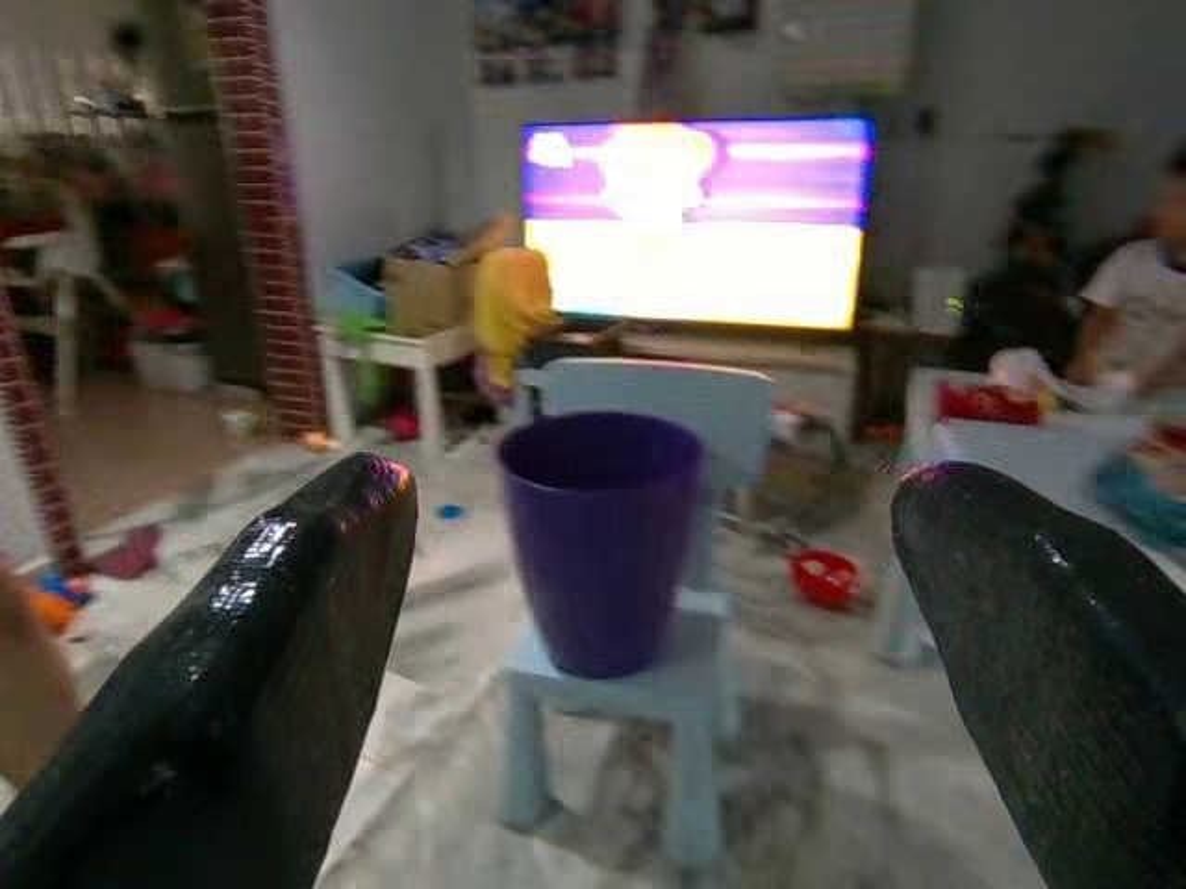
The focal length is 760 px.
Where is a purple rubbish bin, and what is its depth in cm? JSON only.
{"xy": [569, 523], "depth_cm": 87.6}
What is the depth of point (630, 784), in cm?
117.3
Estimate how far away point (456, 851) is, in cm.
107.1
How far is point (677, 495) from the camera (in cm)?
89.6
